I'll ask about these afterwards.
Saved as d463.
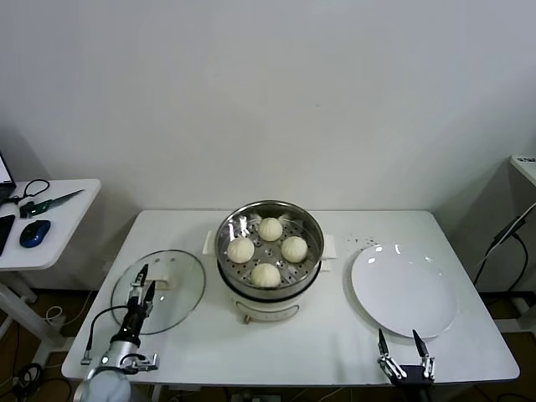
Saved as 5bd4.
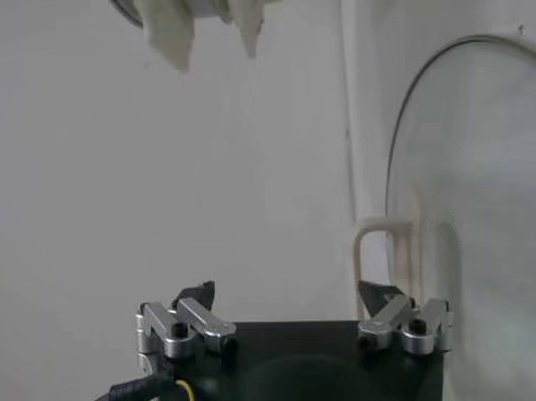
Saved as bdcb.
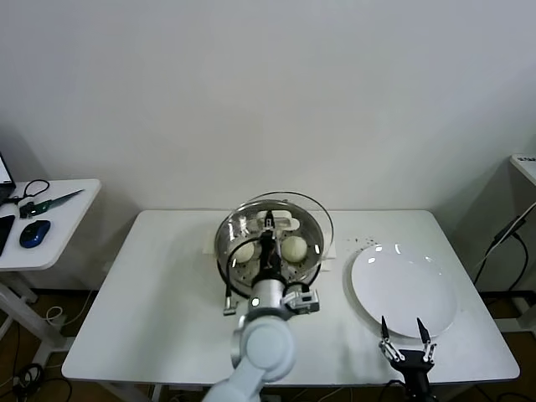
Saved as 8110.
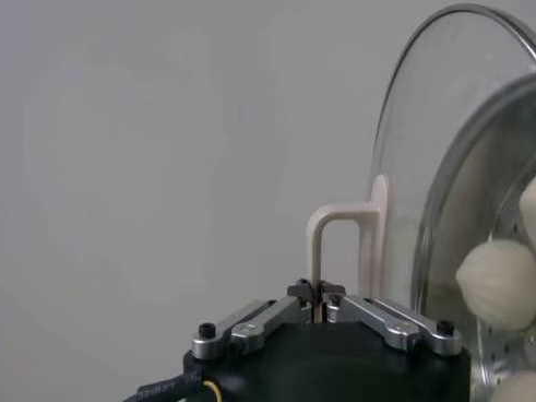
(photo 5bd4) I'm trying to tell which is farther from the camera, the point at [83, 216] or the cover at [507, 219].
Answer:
point at [83, 216]
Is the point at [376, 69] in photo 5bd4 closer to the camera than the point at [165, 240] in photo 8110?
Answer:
Yes
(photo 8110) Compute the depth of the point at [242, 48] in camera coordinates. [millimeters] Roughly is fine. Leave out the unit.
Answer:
538
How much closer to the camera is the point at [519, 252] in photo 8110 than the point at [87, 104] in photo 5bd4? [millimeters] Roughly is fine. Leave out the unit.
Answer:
302
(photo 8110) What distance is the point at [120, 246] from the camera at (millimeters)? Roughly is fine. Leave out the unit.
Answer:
579
